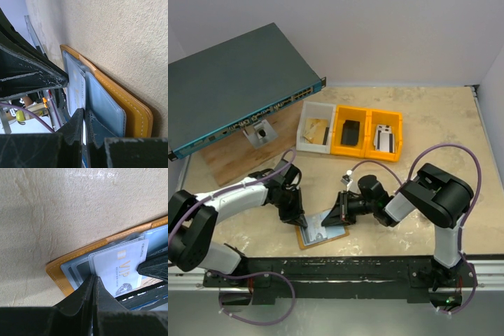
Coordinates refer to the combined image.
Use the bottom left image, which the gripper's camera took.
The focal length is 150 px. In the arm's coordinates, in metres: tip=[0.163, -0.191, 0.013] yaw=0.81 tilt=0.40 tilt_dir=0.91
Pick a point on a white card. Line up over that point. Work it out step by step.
White card: pixel (119, 269)
Spot straight below the gripper: (90, 270)
Error right in the image ≈ 0.029 m
Error up in the image ≈ -0.001 m
Image right, in the arm's axes = (cos(yaw), sin(yaw)) = (cos(0.81), sin(0.81)) = (0.689, 0.724)
Image up, in the arm's axes = (-sin(yaw), cos(yaw)) = (-0.724, 0.689)
Move = error right · image right + error up · image up = 0.029 · (0.689, 0.724) + (-0.001) · (-0.724, 0.689) = (0.021, 0.020) m
New position = tip + move = (0.163, -0.191) + (0.021, 0.020) = (0.184, -0.171) m
Length of the move = √(0.021² + 0.020²) = 0.029 m
Lined up before the move (within 0.02 m)? 0.029 ≥ 0.02, so no
